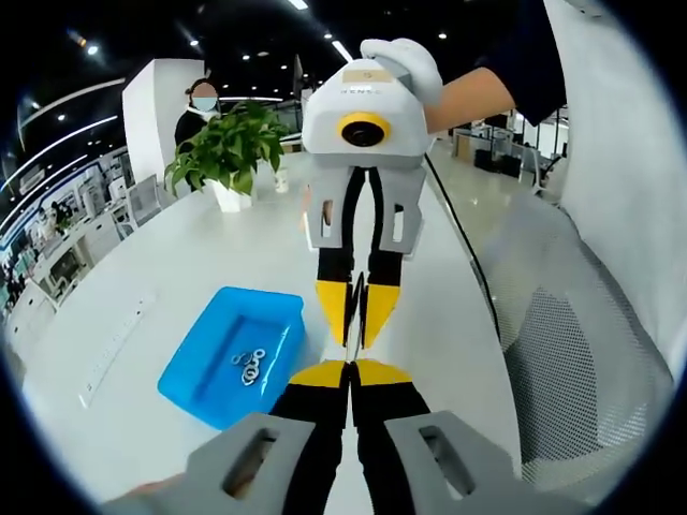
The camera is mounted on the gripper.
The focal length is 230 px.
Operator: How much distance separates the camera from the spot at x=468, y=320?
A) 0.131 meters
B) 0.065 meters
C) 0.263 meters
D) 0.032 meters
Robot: C
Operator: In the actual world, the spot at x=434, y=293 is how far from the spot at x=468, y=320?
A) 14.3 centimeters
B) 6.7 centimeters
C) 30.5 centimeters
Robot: B
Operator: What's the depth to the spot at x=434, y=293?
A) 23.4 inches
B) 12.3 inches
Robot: B
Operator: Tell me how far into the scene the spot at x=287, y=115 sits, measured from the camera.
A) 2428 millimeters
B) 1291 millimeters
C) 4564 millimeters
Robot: C
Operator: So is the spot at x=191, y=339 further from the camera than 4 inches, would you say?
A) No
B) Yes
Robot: B
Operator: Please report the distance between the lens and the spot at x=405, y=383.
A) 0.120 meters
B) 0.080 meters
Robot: B
